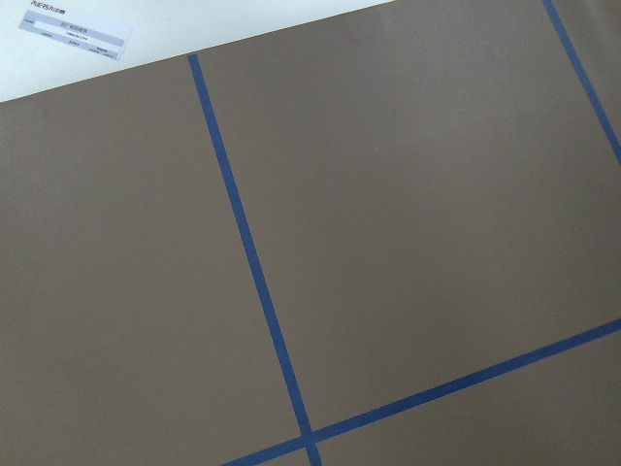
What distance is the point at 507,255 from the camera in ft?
1.488

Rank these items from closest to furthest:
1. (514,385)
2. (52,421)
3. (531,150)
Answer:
(52,421), (514,385), (531,150)

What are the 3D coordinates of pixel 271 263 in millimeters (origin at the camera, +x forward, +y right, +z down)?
(440, -38, 28)

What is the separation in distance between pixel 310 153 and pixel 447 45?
198mm

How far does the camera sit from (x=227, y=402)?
1.356 feet

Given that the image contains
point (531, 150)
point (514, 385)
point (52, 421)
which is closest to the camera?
point (52, 421)

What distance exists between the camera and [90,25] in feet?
1.910

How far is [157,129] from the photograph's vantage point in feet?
1.504

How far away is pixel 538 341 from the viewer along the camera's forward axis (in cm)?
43.9

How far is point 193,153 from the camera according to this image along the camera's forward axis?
1.495 ft

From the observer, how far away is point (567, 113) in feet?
1.597

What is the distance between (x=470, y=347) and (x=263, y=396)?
0.665 feet

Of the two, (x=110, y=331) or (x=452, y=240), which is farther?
(x=452, y=240)

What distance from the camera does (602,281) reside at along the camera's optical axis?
454mm

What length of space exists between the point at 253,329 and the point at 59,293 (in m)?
0.186

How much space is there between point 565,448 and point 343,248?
28.1 centimetres

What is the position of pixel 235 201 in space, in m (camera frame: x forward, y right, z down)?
(0.449, -0.075, -0.033)

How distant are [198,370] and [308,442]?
0.120 metres

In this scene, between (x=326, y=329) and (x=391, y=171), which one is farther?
(x=391, y=171)

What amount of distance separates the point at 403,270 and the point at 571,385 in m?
0.196

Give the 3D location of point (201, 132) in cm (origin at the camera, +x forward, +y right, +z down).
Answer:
(46.1, -11.2, -10.5)

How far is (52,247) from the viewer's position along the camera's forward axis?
0.431 meters
